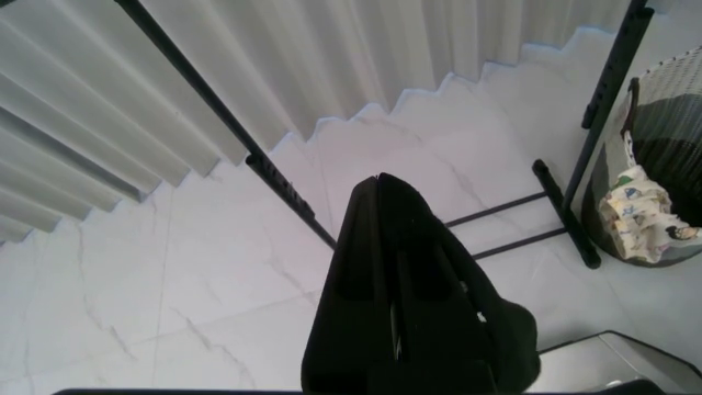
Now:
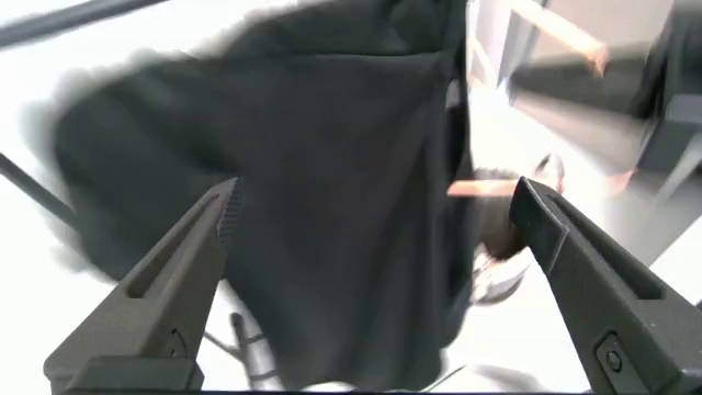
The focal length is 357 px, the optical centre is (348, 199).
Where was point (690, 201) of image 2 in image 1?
out of view
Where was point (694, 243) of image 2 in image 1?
out of view
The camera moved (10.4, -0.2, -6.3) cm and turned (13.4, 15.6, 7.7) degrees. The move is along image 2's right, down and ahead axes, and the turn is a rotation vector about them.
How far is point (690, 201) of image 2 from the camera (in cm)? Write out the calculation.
In image 1: out of view, so can't triangulate
Depth ≈ 135.1 cm
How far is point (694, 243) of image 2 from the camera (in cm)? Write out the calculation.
In image 1: out of view, so can't triangulate
Depth ≈ 79.9 cm
